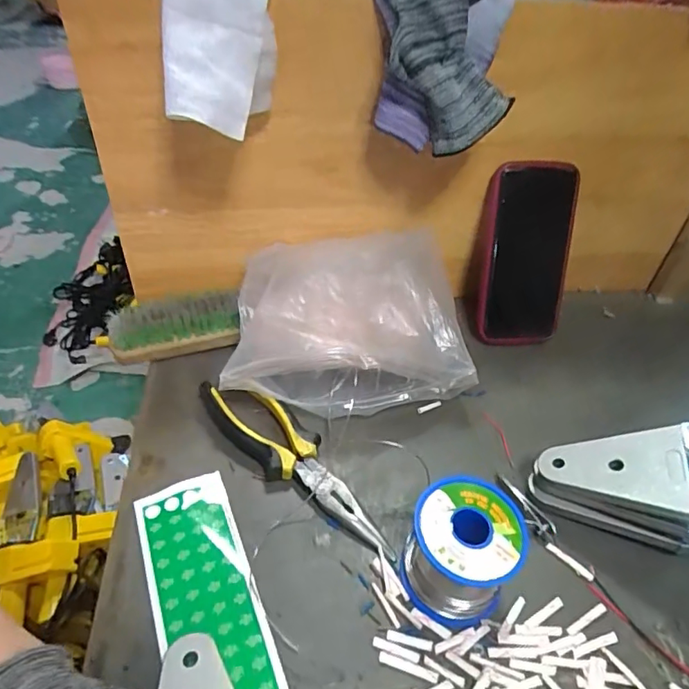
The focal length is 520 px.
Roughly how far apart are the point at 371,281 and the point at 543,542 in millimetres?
239

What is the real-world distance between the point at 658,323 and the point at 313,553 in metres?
0.460

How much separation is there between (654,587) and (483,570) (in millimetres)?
148

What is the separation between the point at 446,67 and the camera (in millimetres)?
356

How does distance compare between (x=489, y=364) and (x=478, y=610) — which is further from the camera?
(x=489, y=364)

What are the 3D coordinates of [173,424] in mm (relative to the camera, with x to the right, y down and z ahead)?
(-137, 64, 422)

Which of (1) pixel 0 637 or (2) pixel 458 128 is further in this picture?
(2) pixel 458 128

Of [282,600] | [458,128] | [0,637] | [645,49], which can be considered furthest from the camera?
[645,49]

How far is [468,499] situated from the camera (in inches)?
12.75

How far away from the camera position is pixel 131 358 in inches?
18.24

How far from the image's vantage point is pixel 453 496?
326 mm

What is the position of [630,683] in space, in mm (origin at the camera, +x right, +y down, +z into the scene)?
(167, 197, 309)

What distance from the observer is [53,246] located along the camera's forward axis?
2.029m

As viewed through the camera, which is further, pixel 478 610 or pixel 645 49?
pixel 645 49

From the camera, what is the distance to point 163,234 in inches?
18.04

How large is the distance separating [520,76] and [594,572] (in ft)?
1.211

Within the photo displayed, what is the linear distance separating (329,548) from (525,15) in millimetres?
399

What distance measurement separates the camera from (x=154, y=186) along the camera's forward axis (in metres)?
0.432

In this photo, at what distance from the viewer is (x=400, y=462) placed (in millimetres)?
408

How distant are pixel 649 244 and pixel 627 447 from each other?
0.300 m

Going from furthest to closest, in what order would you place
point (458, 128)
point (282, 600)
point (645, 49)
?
point (645, 49), point (458, 128), point (282, 600)

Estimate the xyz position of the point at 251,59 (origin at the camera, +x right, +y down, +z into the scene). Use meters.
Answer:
(-0.063, -0.192, 0.346)

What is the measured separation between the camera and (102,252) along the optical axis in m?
1.773
